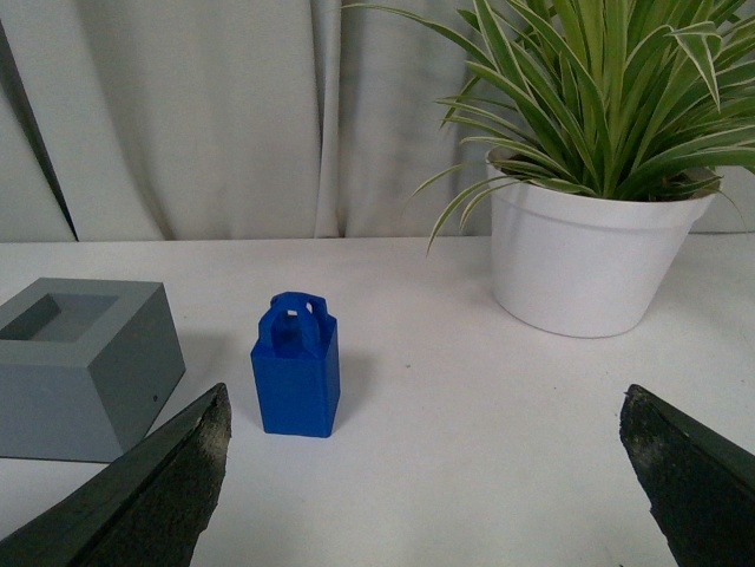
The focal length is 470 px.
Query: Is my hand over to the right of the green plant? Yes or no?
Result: no
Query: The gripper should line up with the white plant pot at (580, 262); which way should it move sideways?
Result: right
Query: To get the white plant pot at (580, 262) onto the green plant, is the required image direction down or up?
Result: up
